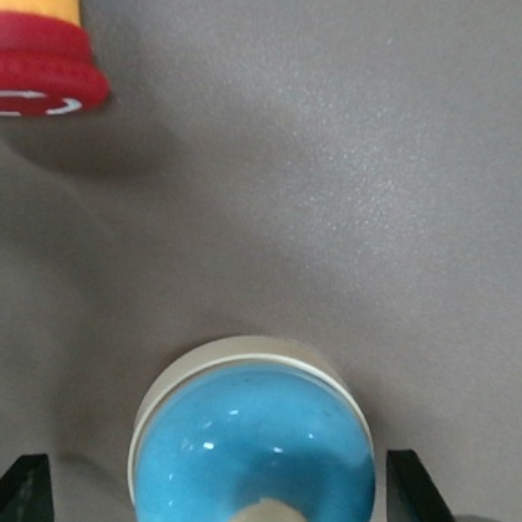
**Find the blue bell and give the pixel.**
<253, 488>

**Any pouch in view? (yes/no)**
no

